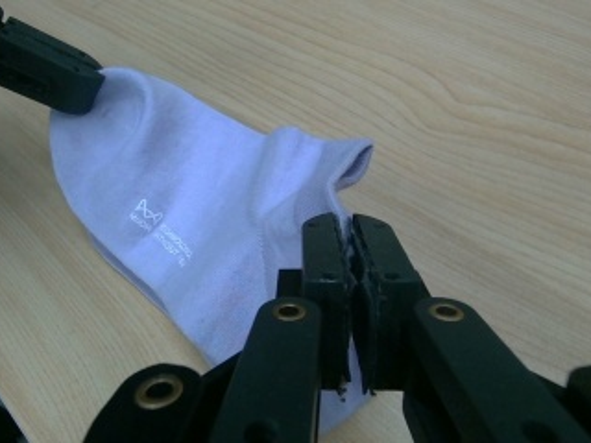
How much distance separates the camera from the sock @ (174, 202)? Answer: 0.176 metres
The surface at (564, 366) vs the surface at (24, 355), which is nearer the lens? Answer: the surface at (564, 366)
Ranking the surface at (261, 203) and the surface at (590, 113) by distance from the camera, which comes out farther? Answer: the surface at (590, 113)
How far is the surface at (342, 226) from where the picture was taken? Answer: 0.105 metres
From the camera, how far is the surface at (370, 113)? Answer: 0.219 metres
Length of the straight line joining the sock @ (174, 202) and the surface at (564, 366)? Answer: 0.166 metres
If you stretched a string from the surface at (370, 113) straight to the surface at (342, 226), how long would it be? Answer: 0.133 metres
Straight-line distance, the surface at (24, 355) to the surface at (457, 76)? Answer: 0.257 metres
